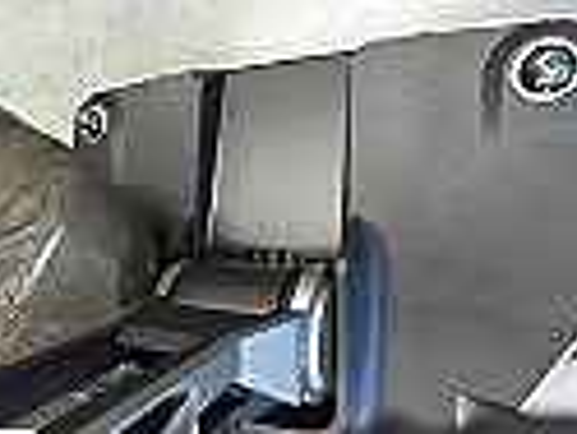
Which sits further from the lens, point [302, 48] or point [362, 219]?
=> Point [302, 48]
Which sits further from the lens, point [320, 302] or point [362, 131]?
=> Point [362, 131]
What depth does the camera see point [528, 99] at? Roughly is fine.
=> Roughly 15 inches
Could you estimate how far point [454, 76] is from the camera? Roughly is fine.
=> Roughly 16 inches
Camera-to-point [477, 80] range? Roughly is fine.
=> Roughly 16 inches
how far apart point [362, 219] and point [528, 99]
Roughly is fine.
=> Roughly 7 inches
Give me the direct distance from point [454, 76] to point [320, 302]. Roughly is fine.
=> Roughly 10 inches
